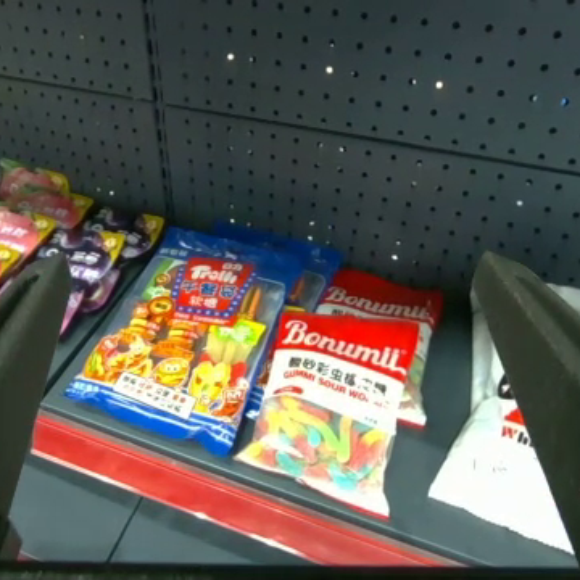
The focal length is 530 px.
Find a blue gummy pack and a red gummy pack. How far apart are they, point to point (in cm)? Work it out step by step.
Blue gummy pack: at (171, 368), depth ≈ 47.6 cm
Red gummy pack: at (343, 356), depth ≈ 47.0 cm
Difference in the image plane ≈ 15.3 cm
Depth difference = 47.6 − 47.0 = 0.6 cm
Straight-line distance = √(difference in the image plane² + depth difference²) = √(15.3² + 0.6²) = 15.3 cm
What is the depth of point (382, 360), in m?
0.469
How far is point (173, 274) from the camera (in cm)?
56.5
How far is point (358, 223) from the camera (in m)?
0.593
